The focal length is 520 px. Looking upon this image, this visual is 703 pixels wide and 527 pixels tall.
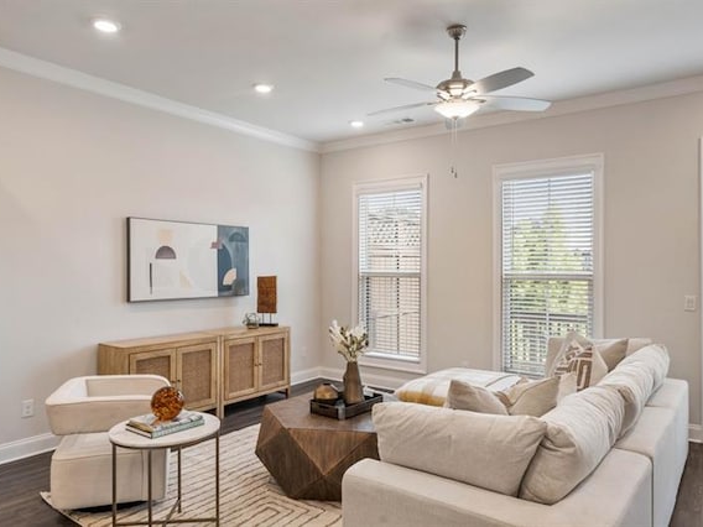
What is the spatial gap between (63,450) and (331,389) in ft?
5.17

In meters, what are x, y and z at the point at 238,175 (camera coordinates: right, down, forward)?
(-1.21, -0.95, 5.59)

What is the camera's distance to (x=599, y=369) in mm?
3286

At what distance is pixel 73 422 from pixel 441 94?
2903 mm

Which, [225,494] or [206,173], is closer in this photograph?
[225,494]

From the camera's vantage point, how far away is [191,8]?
3107 mm

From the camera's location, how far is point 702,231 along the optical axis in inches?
164

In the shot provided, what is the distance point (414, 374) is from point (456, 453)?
3.99 meters

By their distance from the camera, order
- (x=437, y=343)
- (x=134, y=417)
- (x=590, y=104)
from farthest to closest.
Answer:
(x=437, y=343)
(x=590, y=104)
(x=134, y=417)

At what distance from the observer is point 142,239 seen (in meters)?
4.62

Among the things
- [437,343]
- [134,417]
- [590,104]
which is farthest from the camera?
[437,343]

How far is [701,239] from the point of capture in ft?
13.7

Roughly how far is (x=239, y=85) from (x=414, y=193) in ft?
7.62

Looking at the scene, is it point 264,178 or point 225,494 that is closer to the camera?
point 225,494

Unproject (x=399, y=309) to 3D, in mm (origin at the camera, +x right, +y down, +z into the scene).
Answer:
(554, 539, 6025)

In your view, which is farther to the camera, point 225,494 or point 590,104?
point 590,104

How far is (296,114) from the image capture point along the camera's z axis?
5.27 metres

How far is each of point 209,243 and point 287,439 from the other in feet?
8.81

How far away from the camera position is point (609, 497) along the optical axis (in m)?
1.72

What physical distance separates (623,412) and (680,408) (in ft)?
3.50

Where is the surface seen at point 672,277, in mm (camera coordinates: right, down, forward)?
(2678, 119, 4300)

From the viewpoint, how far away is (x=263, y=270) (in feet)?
19.3

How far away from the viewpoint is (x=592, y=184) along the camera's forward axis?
15.4 ft
